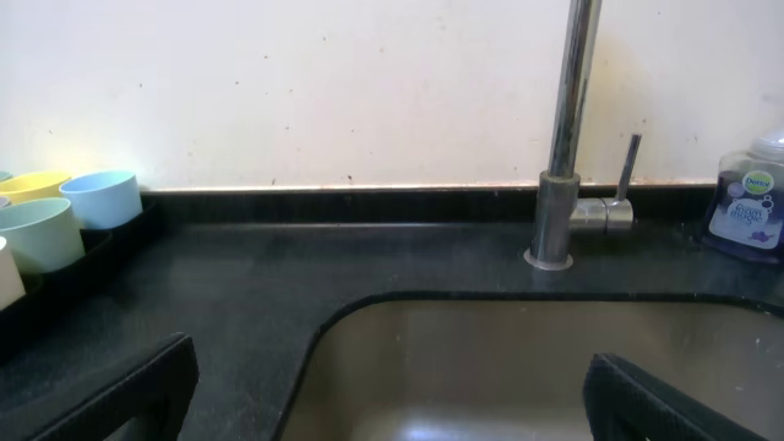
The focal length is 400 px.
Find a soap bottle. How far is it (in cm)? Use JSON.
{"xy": [747, 201], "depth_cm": 40.3}
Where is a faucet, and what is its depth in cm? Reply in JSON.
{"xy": [572, 135], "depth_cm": 36.2}
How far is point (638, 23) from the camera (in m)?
0.418
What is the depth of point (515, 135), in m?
0.475
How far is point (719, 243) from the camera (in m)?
0.428
